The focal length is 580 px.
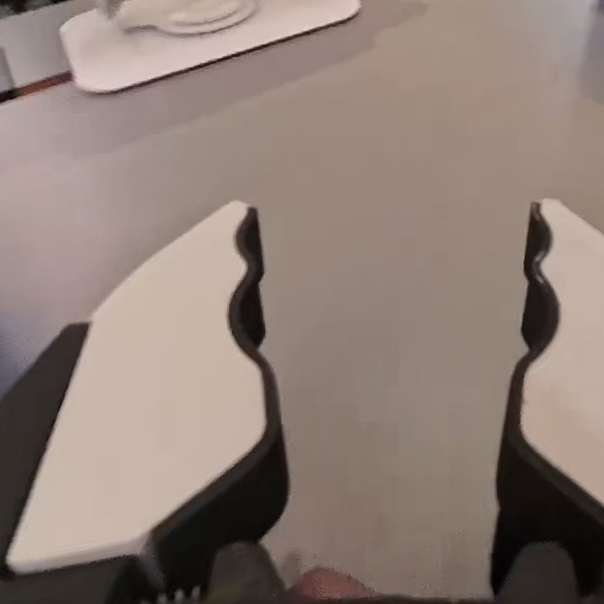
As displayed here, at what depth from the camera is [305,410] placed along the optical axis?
8.86 inches

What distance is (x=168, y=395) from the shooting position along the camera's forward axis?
83 millimetres

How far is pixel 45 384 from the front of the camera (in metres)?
0.088

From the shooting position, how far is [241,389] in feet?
0.270

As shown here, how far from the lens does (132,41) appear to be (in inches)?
18.60

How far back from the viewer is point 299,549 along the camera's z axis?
0.633 feet

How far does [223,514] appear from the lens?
2.85 inches

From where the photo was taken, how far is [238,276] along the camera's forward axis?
4.04 inches

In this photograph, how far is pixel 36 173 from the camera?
0.371 m
